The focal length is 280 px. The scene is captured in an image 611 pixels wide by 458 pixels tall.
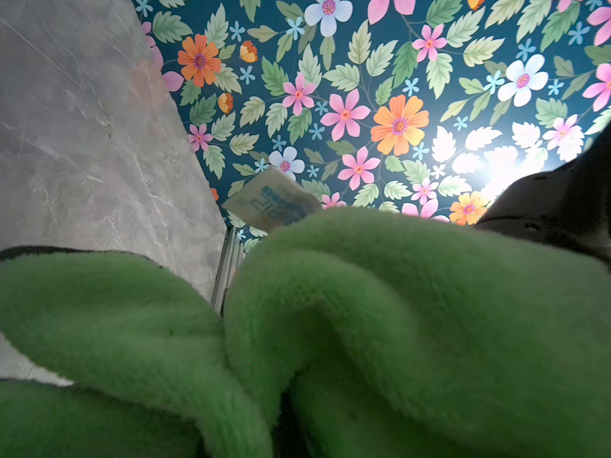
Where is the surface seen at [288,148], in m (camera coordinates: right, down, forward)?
(-0.043, -0.167, 0.613)

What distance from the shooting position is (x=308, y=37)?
52.7cm

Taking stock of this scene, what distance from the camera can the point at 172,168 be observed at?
0.43m

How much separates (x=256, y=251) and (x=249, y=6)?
57.6 cm

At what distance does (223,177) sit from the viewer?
616 millimetres

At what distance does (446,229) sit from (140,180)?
1.207 feet

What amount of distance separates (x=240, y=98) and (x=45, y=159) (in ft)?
1.36

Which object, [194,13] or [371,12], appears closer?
[194,13]

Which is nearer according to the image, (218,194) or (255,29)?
(255,29)

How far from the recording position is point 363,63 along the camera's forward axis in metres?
0.56

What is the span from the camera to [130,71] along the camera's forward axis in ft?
1.24

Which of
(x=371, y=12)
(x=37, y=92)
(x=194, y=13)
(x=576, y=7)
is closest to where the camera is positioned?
(x=37, y=92)

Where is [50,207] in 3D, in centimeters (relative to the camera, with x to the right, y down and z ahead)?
(-20.4, -1.6, 18.9)

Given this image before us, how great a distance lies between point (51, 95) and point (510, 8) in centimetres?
73.2

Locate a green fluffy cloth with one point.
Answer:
(389, 319)

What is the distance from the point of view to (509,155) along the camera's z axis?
68.6 centimetres

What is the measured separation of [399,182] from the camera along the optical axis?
0.68 m

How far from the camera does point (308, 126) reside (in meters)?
0.60
